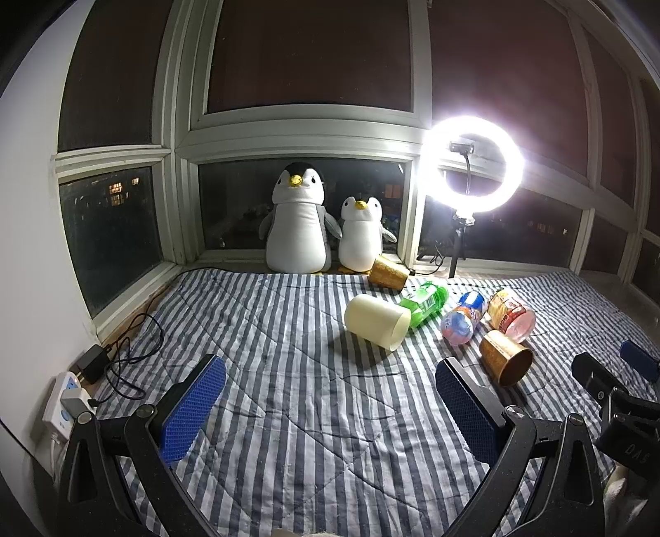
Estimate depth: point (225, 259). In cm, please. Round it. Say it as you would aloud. Seventy-eight centimetres.
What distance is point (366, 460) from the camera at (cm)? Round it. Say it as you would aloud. Twenty-four centimetres.
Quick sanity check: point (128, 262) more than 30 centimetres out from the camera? Yes.
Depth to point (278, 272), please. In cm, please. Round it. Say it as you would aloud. Sixty-seven centimetres.
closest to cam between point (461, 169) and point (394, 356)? Point (394, 356).
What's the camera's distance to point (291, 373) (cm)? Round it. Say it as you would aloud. Thirty-six centimetres.
